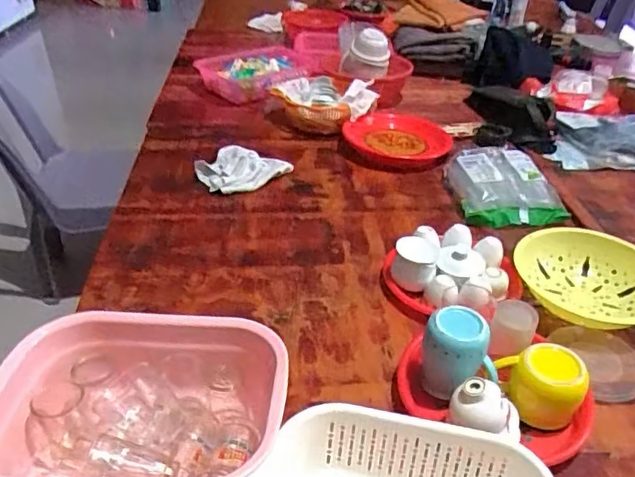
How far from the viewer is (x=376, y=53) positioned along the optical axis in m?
1.583

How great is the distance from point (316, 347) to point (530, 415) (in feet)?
1.018

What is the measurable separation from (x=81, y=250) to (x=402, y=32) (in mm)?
1201

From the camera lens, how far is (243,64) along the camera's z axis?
5.446 ft

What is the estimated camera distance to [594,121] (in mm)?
1403

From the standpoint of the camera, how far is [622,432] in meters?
0.680

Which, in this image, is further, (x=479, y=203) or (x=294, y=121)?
(x=294, y=121)

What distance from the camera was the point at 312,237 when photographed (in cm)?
106.1

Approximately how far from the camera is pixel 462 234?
0.940 metres

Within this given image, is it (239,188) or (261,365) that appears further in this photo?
(239,188)

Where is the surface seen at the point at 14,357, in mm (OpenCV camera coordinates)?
(-327, 131, 629)

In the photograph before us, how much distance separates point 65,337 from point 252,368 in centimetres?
22.2

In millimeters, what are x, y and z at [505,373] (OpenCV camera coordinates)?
(256, 184, 729)

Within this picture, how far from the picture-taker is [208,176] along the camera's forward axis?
120.4 cm

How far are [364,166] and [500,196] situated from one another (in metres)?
0.326

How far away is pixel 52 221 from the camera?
153.9cm

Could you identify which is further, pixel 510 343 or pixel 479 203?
pixel 479 203

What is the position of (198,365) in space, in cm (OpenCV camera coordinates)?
(-14.6, 15.8, 69.9)

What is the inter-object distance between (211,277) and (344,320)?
0.240 metres

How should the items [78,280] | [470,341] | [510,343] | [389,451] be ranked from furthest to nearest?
1. [78,280]
2. [510,343]
3. [470,341]
4. [389,451]

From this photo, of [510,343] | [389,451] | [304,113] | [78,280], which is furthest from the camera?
[78,280]

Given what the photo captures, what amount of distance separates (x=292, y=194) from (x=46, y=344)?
614mm

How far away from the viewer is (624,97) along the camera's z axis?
162.2 centimetres
